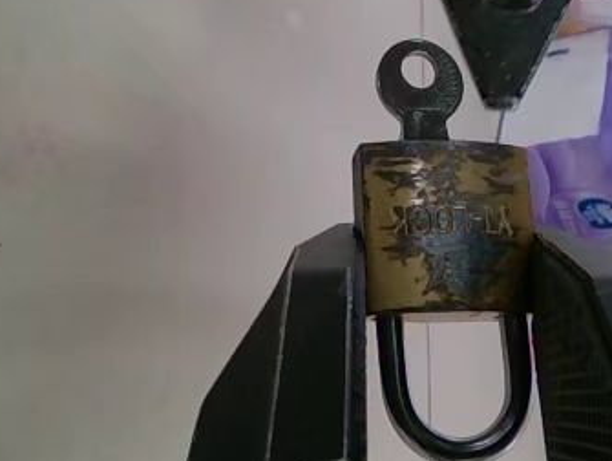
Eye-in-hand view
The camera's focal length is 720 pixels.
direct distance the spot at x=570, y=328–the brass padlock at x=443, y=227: 2.3 centimeters
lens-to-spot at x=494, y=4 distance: 9.3 centimeters
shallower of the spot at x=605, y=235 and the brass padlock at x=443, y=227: the brass padlock at x=443, y=227
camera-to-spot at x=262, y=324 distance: 7.4 centimeters
